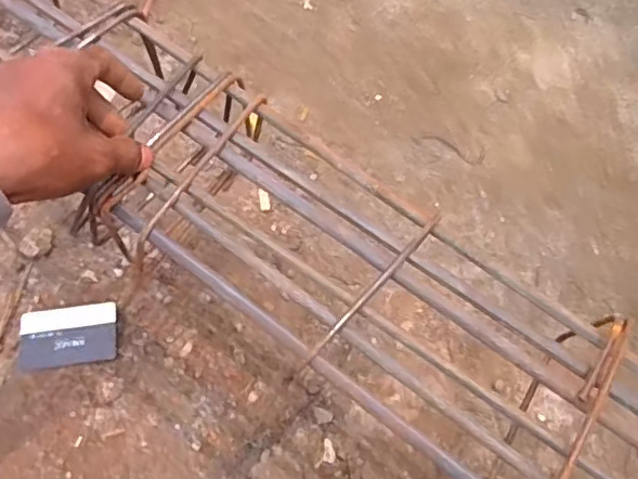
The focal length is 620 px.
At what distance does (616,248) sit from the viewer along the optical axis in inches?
25.63

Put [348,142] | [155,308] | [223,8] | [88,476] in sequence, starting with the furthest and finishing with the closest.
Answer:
[223,8] → [348,142] → [155,308] → [88,476]

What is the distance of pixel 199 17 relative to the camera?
0.76 metres

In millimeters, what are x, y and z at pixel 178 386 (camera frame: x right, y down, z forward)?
(-129, 134, 568)

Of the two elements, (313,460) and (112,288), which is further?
(112,288)

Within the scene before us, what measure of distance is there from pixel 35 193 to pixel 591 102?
2.079ft

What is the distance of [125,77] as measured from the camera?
0.41 m

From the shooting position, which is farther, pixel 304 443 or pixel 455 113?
pixel 455 113

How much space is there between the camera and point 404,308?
0.61 meters

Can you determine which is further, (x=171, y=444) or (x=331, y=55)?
(x=331, y=55)

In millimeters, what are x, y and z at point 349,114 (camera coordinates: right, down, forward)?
(34, -140, 700)

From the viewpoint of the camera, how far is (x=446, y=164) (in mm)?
680

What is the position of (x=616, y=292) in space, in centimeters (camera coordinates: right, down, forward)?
(29.5, 5.2, 62.3)

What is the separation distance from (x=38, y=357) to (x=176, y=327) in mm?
126

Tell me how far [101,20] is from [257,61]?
26.7cm

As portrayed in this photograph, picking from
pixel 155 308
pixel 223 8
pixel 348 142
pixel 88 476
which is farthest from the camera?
pixel 223 8

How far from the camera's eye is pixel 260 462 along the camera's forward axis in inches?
21.25

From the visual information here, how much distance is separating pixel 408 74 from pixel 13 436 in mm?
554

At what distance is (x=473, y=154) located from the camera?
0.69 meters

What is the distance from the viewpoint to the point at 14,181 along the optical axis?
0.31m

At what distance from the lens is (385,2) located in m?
0.78

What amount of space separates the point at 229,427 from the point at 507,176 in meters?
0.39

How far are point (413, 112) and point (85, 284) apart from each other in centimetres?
39.7
